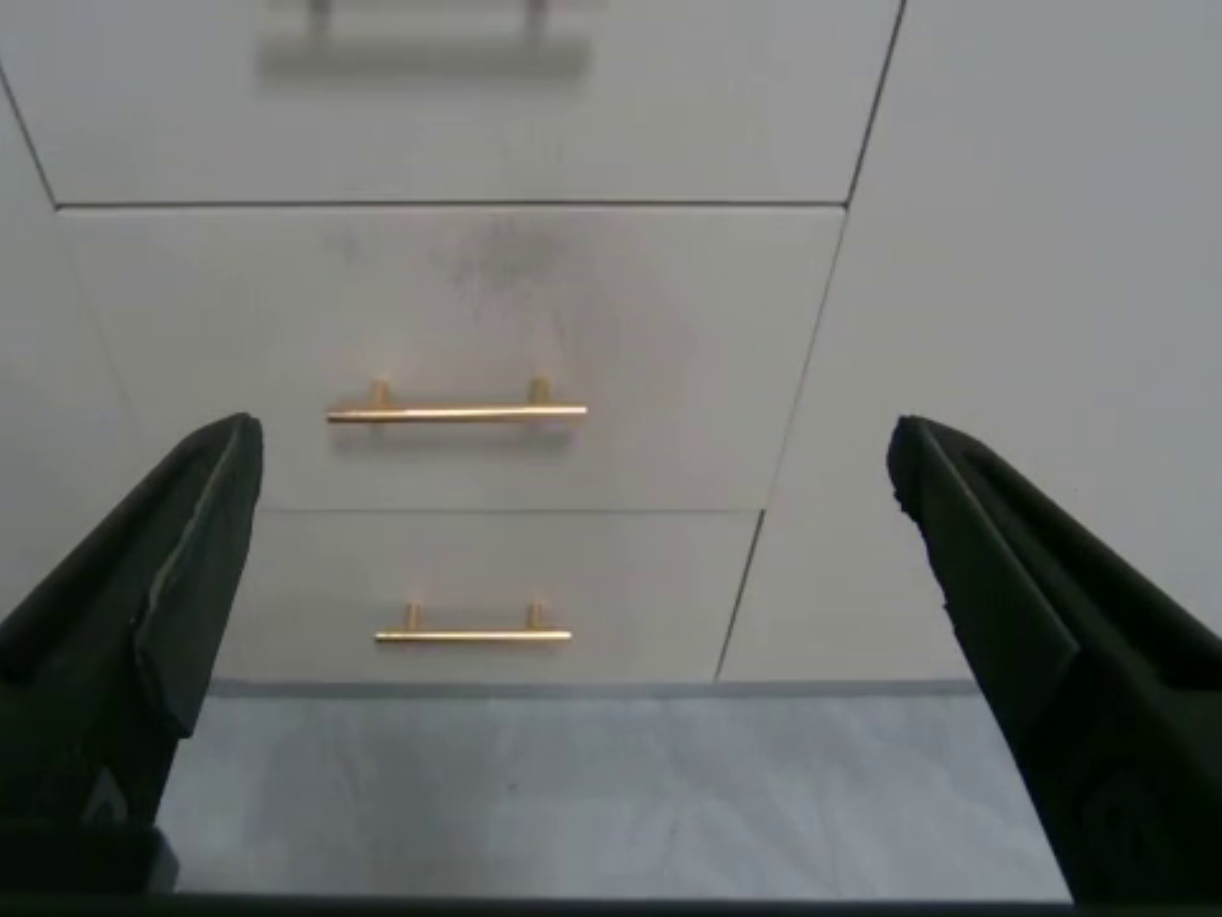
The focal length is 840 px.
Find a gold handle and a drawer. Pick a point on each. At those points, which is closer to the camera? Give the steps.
Gold handle: at (538, 635), depth ≈ 60.6 cm
Drawer: at (210, 100), depth ≈ 37.0 cm
Depths: 37.0 < 60.6
Closer to the camera: drawer
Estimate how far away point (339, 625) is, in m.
0.63
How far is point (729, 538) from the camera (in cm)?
56.4
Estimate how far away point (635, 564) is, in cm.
58.0
